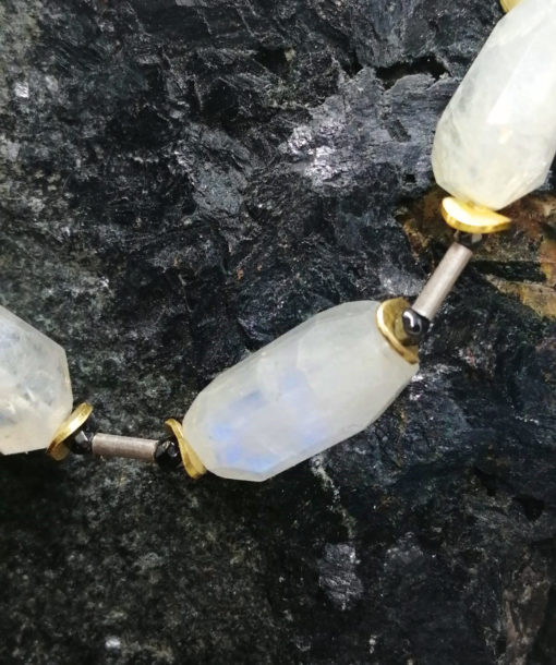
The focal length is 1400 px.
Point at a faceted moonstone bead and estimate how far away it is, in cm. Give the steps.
Position in the image: (297, 395)
Edge pixels: (196, 451), (386, 342)
Apparent size = √((386 − 196)² + (451 − 342)²) = 219 px
Real size ≈ 2.0 cm
Depth = focal length × real size ÷ apparent size = 1400 × 2.0 ÷ 219 = 12.8 cm
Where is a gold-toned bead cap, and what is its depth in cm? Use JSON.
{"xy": [472, 217], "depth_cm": 12.9}
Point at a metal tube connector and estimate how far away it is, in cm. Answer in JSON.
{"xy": [442, 280], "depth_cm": 12.8}
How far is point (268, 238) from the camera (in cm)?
13.8
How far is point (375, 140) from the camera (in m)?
0.14
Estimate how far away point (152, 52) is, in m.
0.14
